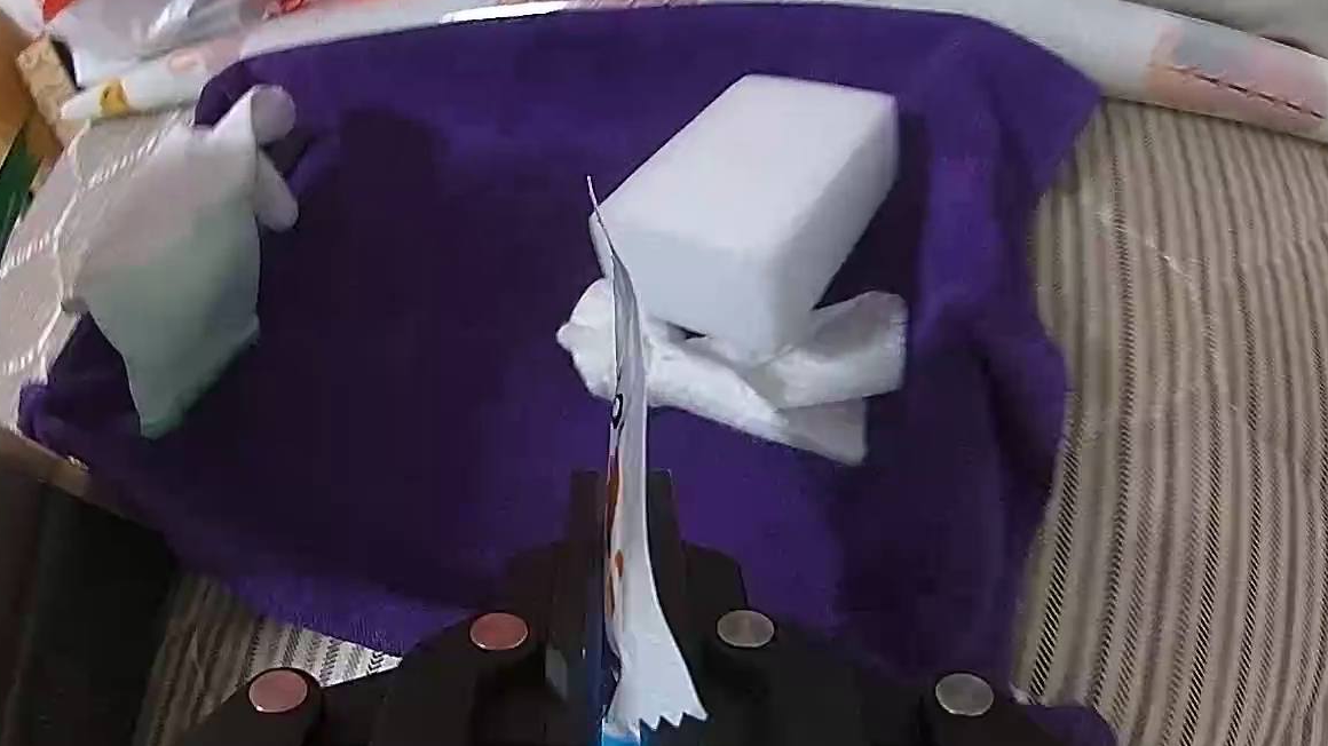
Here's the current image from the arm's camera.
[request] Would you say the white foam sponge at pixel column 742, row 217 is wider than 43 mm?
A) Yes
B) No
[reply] A
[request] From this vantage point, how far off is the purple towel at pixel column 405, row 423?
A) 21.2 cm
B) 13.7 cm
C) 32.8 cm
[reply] A
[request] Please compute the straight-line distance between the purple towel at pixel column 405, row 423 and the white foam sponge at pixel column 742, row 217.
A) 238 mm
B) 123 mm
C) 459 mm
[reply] B
